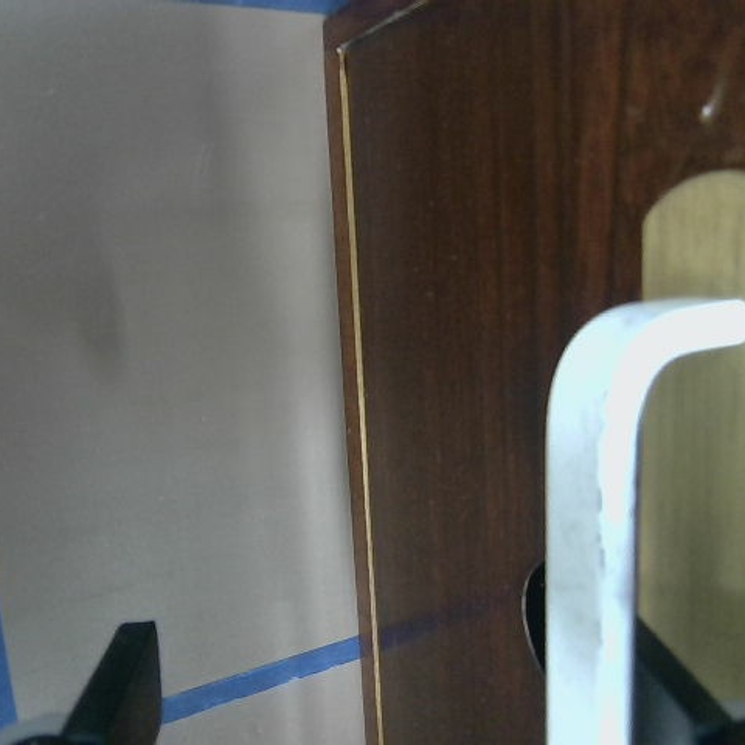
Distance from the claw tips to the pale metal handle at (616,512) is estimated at 7.0 centimetres.
